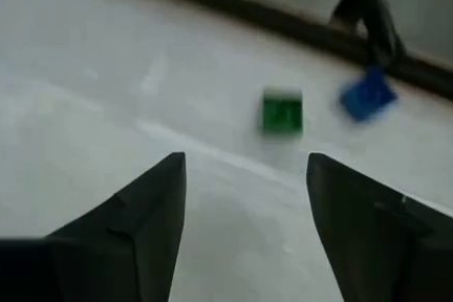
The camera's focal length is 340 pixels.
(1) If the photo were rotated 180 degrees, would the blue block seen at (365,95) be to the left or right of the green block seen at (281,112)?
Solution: left
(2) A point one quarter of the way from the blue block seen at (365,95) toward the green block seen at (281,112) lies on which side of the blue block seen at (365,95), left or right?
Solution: left
